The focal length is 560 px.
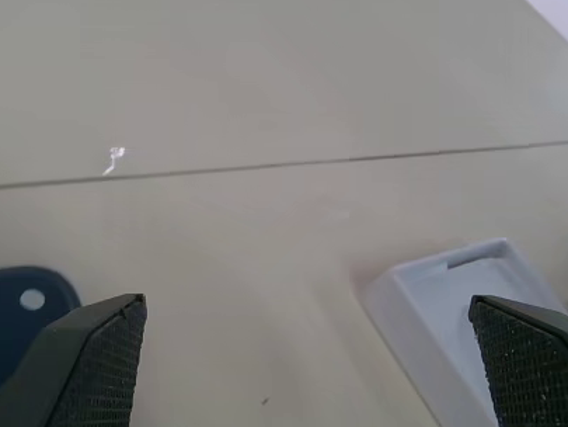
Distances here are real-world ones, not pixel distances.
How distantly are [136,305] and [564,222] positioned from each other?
0.33m

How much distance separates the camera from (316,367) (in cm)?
19.1

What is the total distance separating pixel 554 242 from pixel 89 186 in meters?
0.27

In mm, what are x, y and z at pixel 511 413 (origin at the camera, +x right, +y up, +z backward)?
(37, -32, -88)

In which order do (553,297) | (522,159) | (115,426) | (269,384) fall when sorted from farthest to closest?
(522,159), (553,297), (269,384), (115,426)

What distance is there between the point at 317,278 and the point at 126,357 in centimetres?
13.3

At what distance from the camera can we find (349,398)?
189 mm

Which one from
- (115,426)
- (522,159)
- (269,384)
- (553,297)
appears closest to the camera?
(115,426)

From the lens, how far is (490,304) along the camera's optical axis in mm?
100

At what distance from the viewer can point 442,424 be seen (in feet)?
0.65

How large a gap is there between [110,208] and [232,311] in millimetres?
56

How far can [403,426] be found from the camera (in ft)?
0.63

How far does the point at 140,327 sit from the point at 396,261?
0.16 meters

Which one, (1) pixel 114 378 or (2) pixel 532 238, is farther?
(2) pixel 532 238

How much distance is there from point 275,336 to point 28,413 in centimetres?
13.5

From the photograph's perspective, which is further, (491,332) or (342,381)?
(342,381)

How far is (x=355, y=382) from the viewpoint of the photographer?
0.19 metres

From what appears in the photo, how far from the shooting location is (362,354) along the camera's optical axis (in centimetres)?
20.5

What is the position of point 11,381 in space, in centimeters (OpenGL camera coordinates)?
(-3.4, -2.1, -6.5)

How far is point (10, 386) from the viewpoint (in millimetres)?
64

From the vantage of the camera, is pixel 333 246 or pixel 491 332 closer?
pixel 491 332

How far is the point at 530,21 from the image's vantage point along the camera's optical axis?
0.64 meters

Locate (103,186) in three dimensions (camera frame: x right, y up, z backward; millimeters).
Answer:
(-66, 10, -199)
